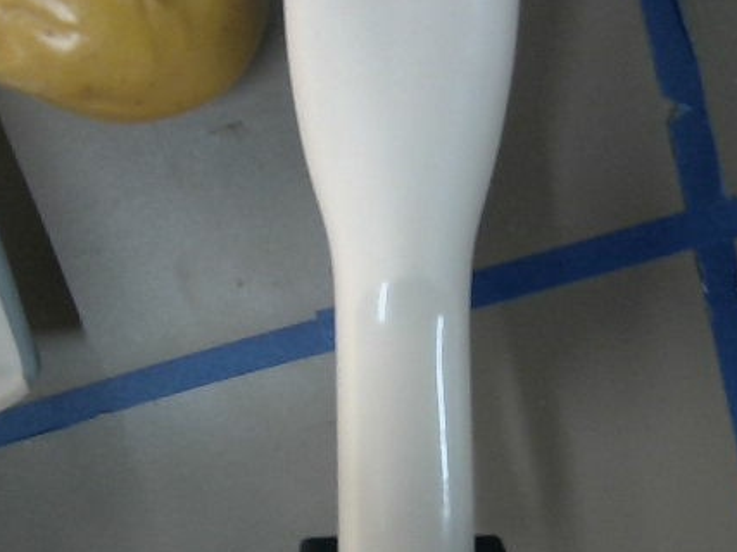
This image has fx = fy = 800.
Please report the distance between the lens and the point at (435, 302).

13.6 cm

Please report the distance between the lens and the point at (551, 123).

19.7 cm

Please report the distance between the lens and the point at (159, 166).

20.3 cm

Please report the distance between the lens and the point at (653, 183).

20.0 cm

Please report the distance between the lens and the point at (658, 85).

19.4 cm

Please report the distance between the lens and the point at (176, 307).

21.1 cm

